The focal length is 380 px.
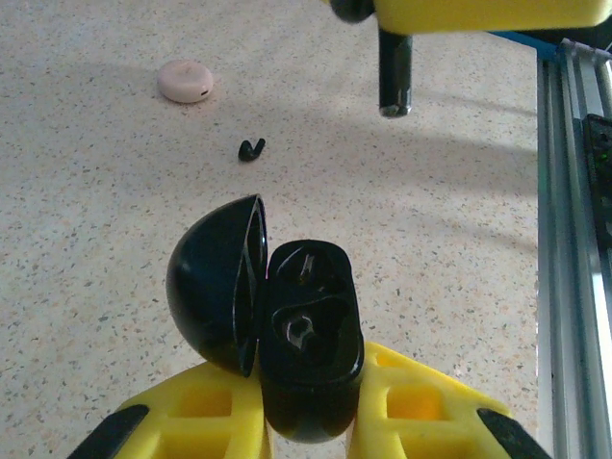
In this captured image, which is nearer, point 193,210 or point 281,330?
point 281,330

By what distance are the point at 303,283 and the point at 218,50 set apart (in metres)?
0.389

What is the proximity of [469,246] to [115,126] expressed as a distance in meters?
0.303

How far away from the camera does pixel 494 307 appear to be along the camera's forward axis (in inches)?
10.20

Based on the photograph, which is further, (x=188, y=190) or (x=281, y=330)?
(x=188, y=190)

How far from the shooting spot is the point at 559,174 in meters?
0.378

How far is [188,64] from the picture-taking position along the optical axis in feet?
1.127

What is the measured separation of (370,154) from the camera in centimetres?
33.8

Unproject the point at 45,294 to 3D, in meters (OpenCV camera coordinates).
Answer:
(-0.154, 0.039, 0.219)

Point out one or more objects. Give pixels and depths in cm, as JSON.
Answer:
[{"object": "open charging case", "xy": [308, 336], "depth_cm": 7.4}, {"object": "earbud", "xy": [394, 71], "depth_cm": 6.8}]

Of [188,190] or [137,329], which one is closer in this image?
[137,329]

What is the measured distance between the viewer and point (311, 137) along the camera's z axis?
1.114ft

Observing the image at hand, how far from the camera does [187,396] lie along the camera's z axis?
67 millimetres

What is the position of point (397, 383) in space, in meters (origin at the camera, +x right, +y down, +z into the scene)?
(0.017, 0.028, 0.068)

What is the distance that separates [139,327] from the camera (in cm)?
21.6

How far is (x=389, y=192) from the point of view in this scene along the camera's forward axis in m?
0.311

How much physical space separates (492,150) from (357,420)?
0.370 meters

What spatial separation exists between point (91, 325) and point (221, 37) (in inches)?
13.65
